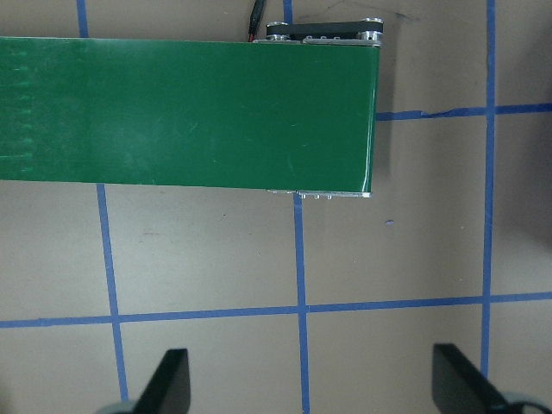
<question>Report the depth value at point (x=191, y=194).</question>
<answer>~50.1 cm</answer>
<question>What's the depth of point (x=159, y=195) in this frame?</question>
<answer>~50.1 cm</answer>
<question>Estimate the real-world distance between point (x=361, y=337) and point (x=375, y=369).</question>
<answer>~5.0 cm</answer>
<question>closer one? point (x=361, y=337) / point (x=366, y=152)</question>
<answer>Point (x=366, y=152)</answer>
